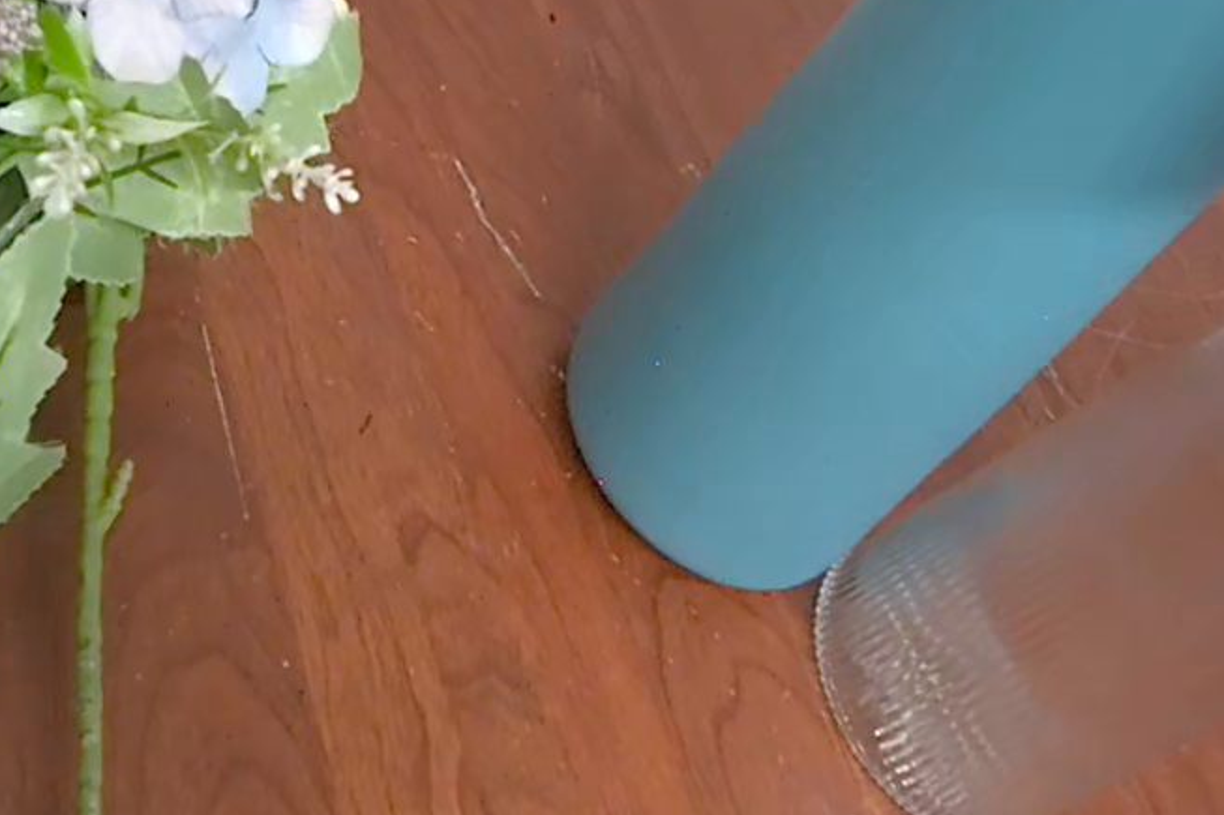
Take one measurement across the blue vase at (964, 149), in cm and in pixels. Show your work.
Real span ≈ 8.2 cm
Edge pixels: (836, 32), (1120, 291)
Apparent span = sqrt((1120 - 836)^2 + (291 - 32)^2) = 384 px
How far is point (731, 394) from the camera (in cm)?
31.5
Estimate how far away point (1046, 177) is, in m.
0.257
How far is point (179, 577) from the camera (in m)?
0.287
